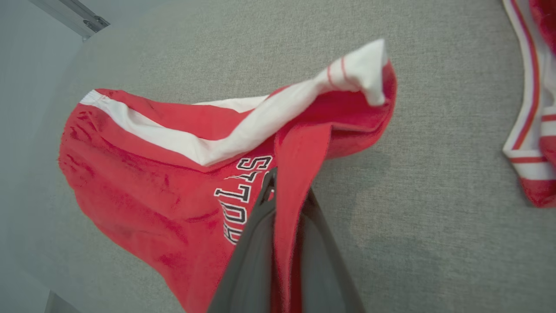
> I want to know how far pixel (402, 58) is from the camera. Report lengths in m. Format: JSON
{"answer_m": 0.162}
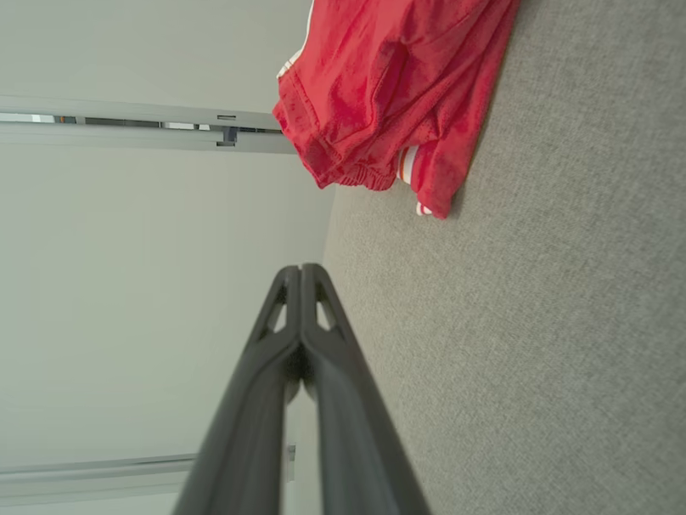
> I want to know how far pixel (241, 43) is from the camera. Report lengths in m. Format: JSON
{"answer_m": 0.620}
